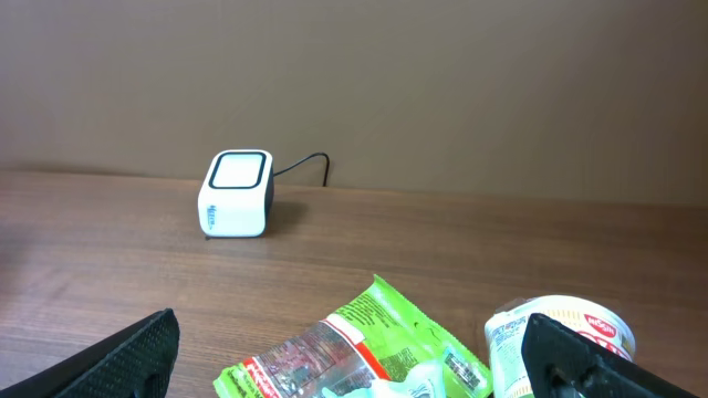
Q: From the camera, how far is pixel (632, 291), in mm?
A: around 393 mm
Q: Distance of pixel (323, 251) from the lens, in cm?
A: around 46.4 cm
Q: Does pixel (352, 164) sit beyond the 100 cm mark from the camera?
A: no
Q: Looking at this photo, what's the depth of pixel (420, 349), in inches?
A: around 11.4 in
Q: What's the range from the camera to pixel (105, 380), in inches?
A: around 2.7 in
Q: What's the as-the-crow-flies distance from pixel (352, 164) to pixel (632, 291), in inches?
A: around 16.5 in
